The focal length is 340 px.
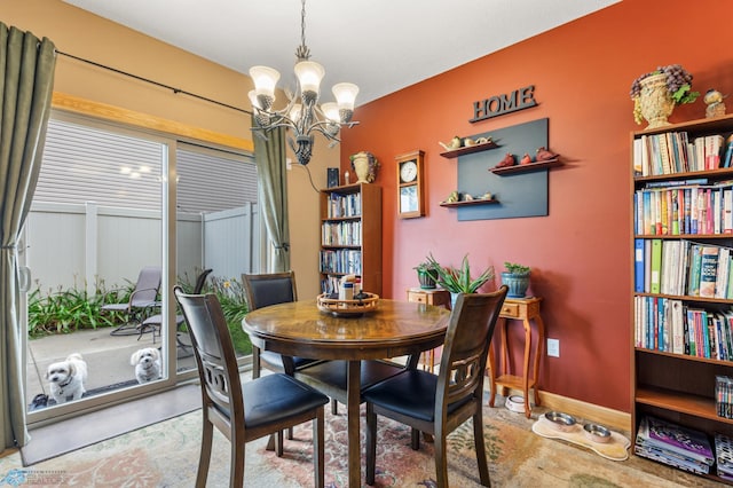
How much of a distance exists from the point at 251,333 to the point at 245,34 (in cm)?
235

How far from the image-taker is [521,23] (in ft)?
8.22

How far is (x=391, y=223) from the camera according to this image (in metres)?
3.63

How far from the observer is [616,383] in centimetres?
227

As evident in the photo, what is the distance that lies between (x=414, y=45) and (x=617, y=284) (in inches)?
91.8

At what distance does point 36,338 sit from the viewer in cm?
238

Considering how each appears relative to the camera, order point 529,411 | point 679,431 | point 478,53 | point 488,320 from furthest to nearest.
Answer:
point 478,53 > point 529,411 > point 679,431 > point 488,320

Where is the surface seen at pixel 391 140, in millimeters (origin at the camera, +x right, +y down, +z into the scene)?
(259, -1089, 3623)

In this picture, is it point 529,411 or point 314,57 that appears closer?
point 529,411

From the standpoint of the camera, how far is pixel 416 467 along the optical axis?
182 cm

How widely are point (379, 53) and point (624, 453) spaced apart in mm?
3241

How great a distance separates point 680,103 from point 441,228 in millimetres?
1783

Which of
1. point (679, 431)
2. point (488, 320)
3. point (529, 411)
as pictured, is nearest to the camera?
point (488, 320)

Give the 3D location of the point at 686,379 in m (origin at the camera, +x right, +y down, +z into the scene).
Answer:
(1.89, 0.80, 2.03)

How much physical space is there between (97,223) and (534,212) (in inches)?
131

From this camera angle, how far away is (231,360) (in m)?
1.36

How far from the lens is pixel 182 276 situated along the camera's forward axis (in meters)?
2.99

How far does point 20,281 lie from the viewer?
213 cm

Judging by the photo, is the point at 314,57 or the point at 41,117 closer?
the point at 41,117

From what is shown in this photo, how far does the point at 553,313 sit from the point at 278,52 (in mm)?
3020

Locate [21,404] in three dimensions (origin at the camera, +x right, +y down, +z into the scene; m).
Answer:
(-2.01, 0.94, 2.01)

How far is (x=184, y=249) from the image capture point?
3004 mm

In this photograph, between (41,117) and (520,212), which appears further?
(520,212)
